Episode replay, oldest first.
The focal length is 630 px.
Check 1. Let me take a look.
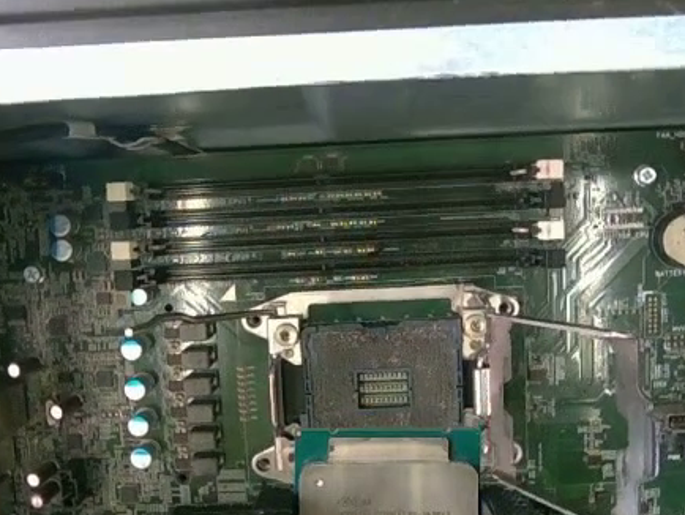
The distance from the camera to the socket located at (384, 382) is 234 millimetres.
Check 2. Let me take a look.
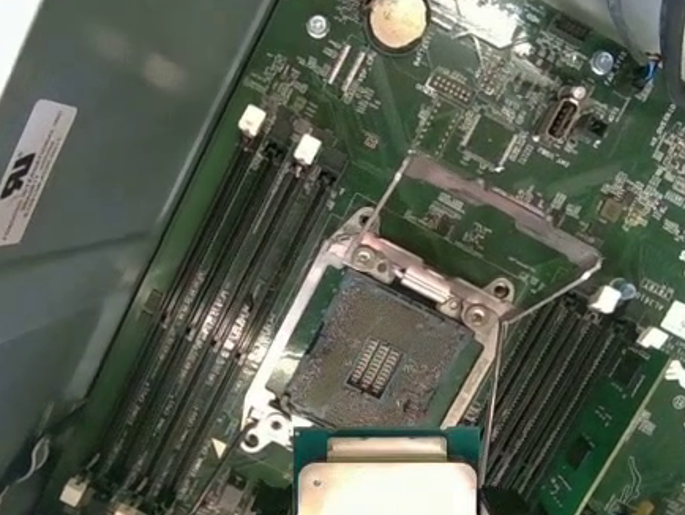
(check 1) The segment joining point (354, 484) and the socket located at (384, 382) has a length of 89 millimetres.
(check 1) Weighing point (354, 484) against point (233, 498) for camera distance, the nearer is point (354, 484).
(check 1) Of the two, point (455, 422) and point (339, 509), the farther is point (455, 422).
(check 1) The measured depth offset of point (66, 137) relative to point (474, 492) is 45 millimetres.
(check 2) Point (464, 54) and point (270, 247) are 98 millimetres apart.
